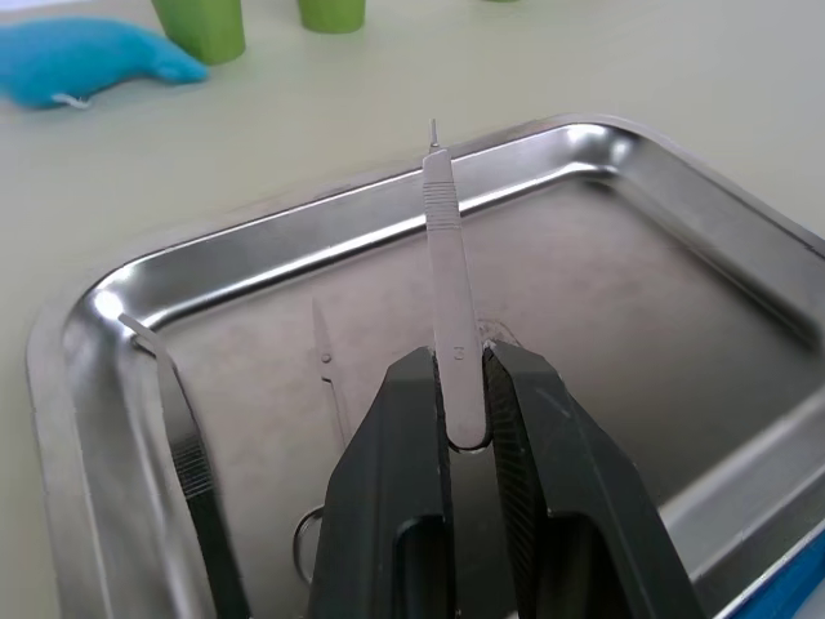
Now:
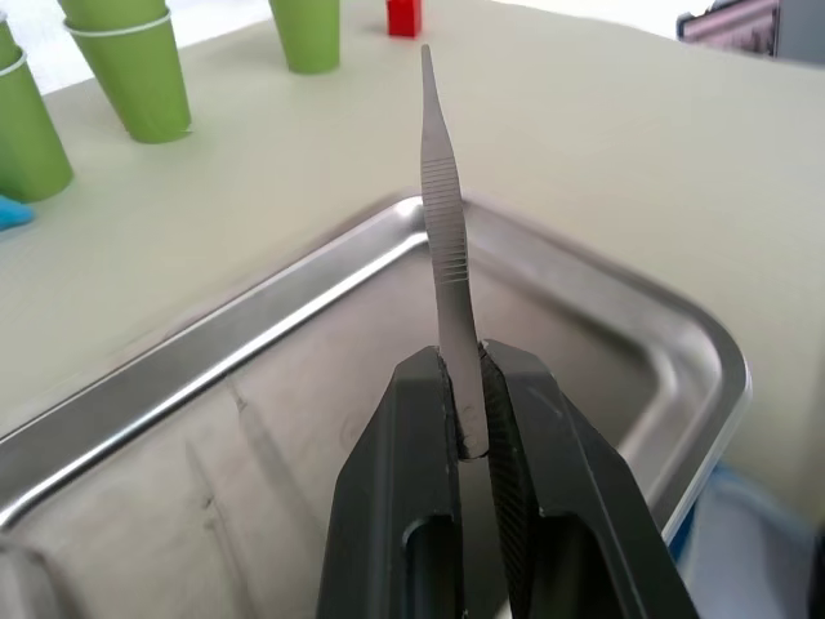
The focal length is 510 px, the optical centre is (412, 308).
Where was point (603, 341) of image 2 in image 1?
[768, 312]
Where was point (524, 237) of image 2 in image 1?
[700, 183]
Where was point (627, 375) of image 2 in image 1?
[789, 353]
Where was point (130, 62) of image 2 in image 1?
out of view
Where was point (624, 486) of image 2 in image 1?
on the gripper
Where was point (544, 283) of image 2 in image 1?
[709, 238]
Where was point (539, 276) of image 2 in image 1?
[705, 231]
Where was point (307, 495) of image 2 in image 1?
hidden
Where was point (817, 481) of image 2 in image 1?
out of view
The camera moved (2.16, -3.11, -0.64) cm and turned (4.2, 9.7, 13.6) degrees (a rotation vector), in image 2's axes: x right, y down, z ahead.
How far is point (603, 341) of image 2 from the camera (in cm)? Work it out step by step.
Same point in image 1: (768, 312)
Lens distortion: small
Corrected for the turn = (768, 312) rotated by (-4.2, -9.7, -13.6) degrees = (648, 281)
Parallax in y = 281 - 341 = -60 px
Pixels from centre = 281 - 308 = -27 px
Depth = (focal length * move down - pixels from centre * move ahead) / parallax = (510 * (-3.11) - (-27) * (-0.64)) / (-60) = (-1586.1 - 17.28) / (-60) = -1603.38 / (-60) = 26.7 cm
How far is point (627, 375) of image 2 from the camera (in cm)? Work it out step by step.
Same point in image 1: (789, 353)
Lens distortion: small
Corrected for the turn = (789, 353) rotated by (-4.2, -9.7, -13.6) degrees = (675, 312)
Parallax in y = 312 - 375 = -63 px
Pixels from centre = 312 - 308 = 4 px
Depth = (focal length * move down - pixels from centre * move ahead) / parallax = (510 * (-3.11) - 4 * (-0.64)) / (-63) = (-1586.1 - (-2.56)) / (-63) = -1583.54 / (-63) = 25.1 cm
